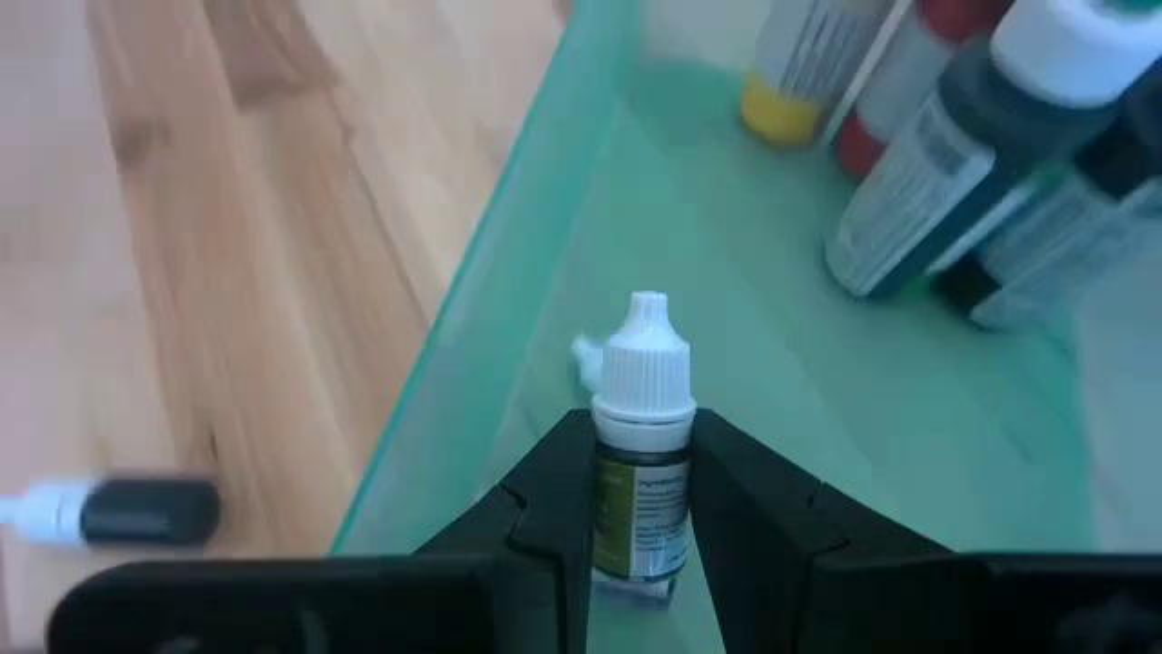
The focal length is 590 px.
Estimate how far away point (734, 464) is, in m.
0.082
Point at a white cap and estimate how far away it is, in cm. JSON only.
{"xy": [643, 393], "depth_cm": 9.5}
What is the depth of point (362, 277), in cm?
19.0
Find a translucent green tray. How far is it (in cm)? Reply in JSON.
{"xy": [917, 407], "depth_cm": 17.7}
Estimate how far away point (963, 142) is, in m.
0.132
